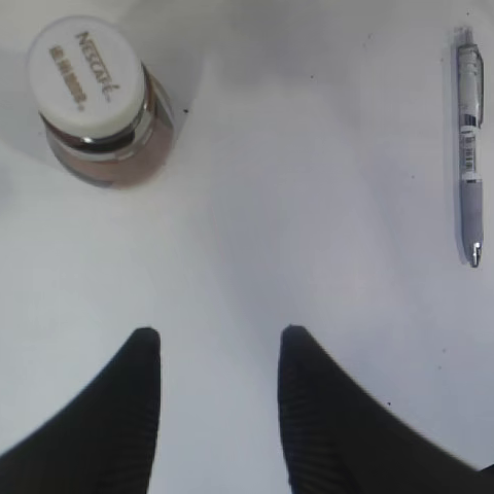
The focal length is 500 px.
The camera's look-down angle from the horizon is 78°.
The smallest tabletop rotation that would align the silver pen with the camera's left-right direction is 89°.
